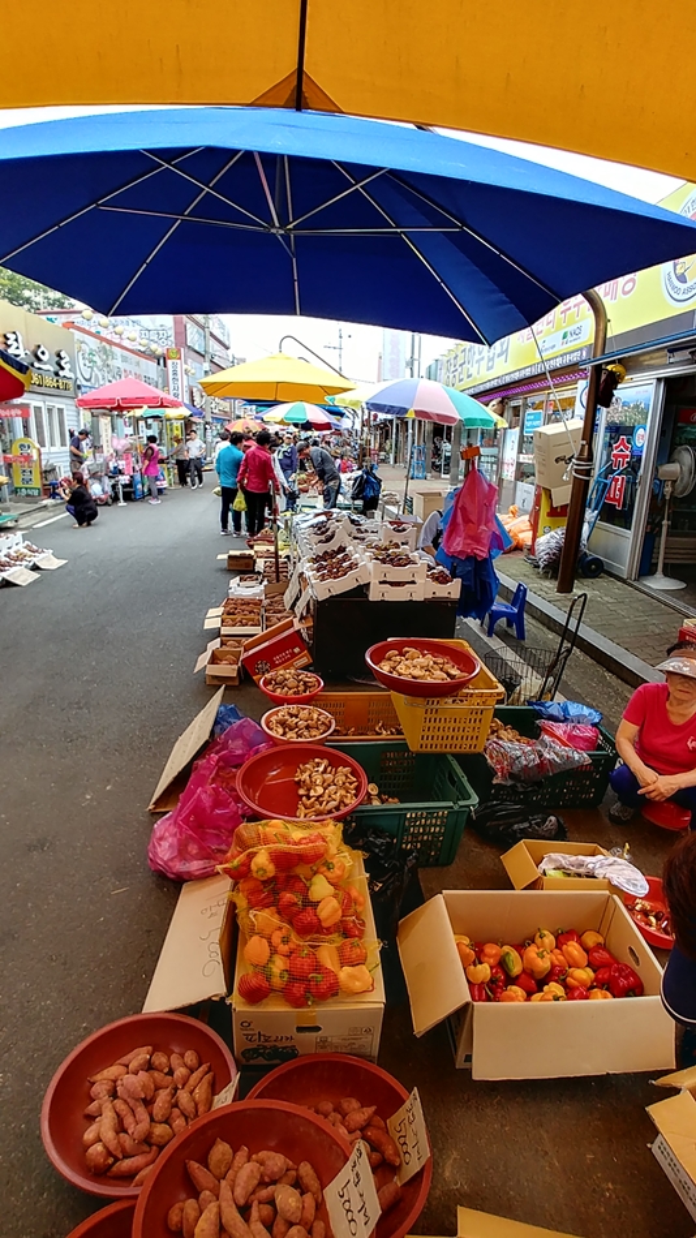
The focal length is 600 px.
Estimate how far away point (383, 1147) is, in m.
1.860
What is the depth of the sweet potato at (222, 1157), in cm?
170.1
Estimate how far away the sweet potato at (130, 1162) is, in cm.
179.9
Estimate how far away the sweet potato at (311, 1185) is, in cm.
167.5
